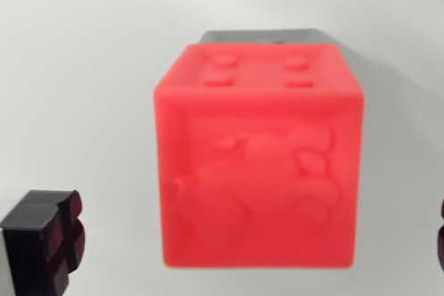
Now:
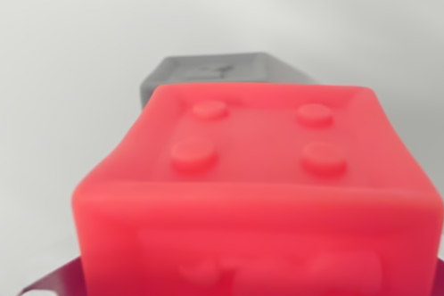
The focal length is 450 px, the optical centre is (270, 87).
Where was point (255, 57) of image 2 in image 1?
[307, 34]
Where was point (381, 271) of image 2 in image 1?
moved
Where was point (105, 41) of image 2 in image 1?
[139, 10]
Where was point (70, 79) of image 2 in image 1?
[98, 53]
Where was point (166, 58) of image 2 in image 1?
[207, 32]
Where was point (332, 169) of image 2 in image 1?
moved
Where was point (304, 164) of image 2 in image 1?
moved
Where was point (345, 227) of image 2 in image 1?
moved
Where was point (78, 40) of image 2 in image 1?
[108, 8]
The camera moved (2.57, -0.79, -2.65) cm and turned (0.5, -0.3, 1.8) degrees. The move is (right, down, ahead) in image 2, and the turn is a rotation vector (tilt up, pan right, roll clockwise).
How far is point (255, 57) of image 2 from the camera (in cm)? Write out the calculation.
Same point in image 1: (307, 34)
Lens distortion: small
Corrected for the turn = (307, 34) rotated by (-0.5, 0.3, -1.8) degrees = (308, 37)
Shift in x = 308 − 255 = 53 px
Pixels from centre = 308 − 270 = 38 px
Depth = (focal length × move right − pixels from centre × move ahead) ÷ shift = (450 × 2.57 − 38 × (-2.65)) ÷ 53 = (1156.5 − (-100.7)) ÷ 53 = 1257.2 ÷ 53 = 23.7 cm
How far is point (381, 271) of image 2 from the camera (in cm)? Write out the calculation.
Same point in image 1: it moved, so can't triangulate
Depth ≈ 7.2 cm
